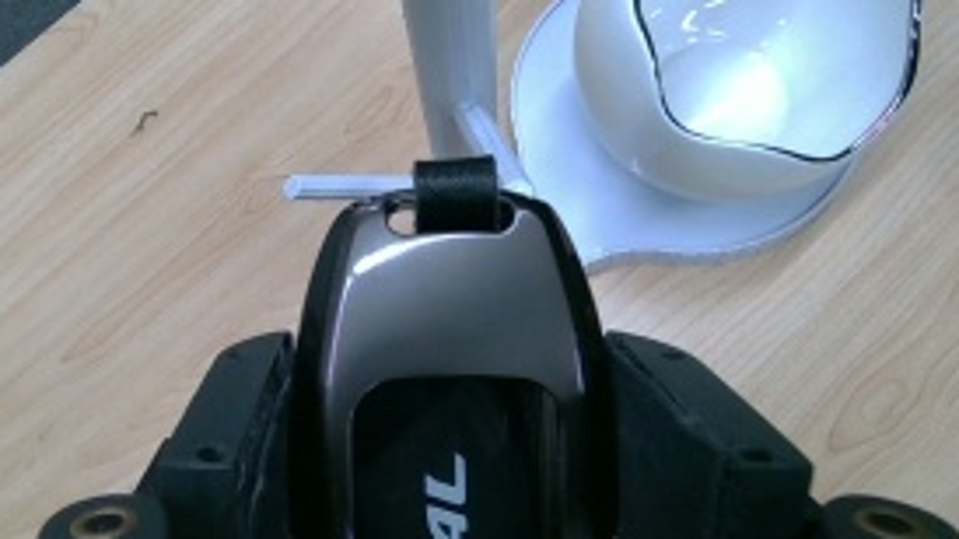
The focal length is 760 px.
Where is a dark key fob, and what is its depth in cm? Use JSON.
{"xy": [449, 414], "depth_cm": 9.5}
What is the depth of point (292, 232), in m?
0.399
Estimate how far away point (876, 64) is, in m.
0.317
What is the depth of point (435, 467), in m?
0.095
